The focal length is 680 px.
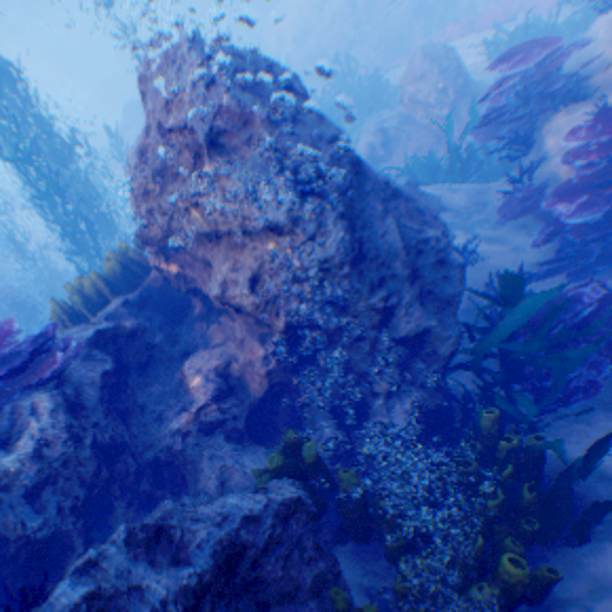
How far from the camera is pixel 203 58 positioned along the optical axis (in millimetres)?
6344

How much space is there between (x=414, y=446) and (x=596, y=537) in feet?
5.43

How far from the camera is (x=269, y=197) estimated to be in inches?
241

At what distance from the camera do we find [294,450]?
18.4 ft

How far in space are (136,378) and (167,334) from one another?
0.86 metres

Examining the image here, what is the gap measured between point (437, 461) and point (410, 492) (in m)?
0.35

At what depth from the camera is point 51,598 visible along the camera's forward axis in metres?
3.57

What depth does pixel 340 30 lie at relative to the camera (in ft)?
104

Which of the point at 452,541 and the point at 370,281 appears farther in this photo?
the point at 370,281

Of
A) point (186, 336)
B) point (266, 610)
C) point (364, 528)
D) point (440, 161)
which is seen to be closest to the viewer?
point (266, 610)

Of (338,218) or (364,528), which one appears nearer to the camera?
(364,528)

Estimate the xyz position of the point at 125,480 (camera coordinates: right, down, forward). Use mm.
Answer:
(-1790, 1727, 6309)

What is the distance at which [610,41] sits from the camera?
37.1ft

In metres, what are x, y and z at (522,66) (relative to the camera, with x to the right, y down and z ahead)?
(2.79, -3.10, 10.69)

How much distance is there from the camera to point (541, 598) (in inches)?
187

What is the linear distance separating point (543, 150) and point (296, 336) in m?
5.25

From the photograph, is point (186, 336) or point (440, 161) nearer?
point (186, 336)

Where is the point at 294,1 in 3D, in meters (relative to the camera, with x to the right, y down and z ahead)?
(-1.13, -15.38, 39.25)

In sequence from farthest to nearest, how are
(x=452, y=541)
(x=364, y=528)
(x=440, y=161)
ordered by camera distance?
(x=440, y=161)
(x=364, y=528)
(x=452, y=541)

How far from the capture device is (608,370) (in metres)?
7.02

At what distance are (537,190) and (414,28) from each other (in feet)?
66.8

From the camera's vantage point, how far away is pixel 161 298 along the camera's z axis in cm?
820

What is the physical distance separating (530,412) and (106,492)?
13.1 ft
